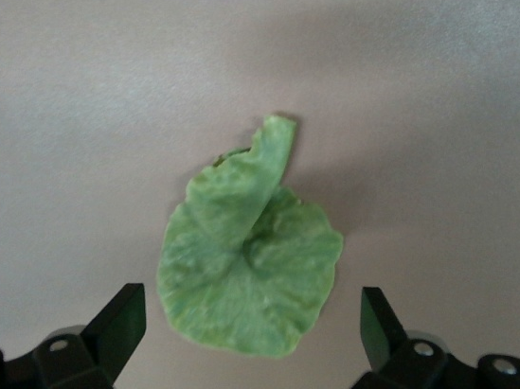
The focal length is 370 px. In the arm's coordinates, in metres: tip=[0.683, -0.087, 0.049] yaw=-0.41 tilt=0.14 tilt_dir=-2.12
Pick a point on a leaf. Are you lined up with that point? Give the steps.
Leaf: pixel (251, 254)
Spot straight below the gripper: (260, 252)
Error right in the image ≈ -0.006 m
Error up in the image ≈ -0.001 m
Image right, in the arm's axes = (cos(yaw), sin(yaw)) = (cos(-0.41), sin(-0.41)) = (0.917, -0.399)
Image up, in the arm's axes = (-sin(yaw), cos(yaw)) = (0.399, 0.917)
Move = error right * image right + error up * image up = -0.006 * (0.917, -0.399) + (-0.001) * (0.399, 0.917) = (-0.006, 0.001) m
New position = tip + move = (0.683, -0.087) + (-0.006, 0.001) = (0.677, -0.086) m
Distance to move = sqrt((-0.006)^2 + 0.001^2) = 0.006 m
Lined up (within 0.02 m)? 0.006 < 0.02, so yes
